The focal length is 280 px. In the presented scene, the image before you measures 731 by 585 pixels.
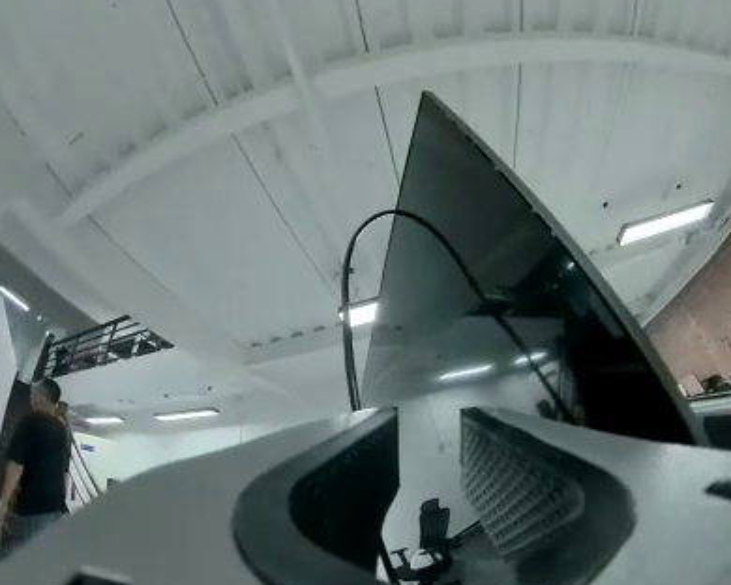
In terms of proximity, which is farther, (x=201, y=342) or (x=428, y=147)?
(x=201, y=342)

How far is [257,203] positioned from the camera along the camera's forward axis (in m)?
1.603

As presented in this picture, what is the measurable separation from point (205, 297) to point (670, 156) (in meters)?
4.012

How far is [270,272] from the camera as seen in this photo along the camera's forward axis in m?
2.088

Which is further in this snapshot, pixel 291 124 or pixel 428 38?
pixel 291 124

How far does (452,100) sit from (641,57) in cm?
105.0

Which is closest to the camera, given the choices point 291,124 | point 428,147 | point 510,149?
point 428,147

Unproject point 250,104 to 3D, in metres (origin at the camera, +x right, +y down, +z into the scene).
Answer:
(-0.491, -0.731, 0.997)

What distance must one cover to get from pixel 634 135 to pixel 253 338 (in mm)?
3683

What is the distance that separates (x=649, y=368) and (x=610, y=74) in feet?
6.533

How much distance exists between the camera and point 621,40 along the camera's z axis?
0.681 metres

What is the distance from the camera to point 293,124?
1261 mm

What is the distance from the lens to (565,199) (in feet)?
5.652

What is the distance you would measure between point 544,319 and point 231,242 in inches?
78.27

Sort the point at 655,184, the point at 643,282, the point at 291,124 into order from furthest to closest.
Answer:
the point at 643,282 → the point at 655,184 → the point at 291,124

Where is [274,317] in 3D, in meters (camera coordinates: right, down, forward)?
(-0.811, 0.226, 2.553)

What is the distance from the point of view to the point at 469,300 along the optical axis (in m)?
0.166

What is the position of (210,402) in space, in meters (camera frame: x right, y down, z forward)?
(-2.411, 1.666, 4.153)

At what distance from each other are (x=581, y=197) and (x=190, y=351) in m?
3.490

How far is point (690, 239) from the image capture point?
1650mm

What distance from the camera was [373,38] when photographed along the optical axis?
0.969m

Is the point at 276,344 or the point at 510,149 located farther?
the point at 276,344

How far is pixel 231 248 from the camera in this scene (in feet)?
6.079
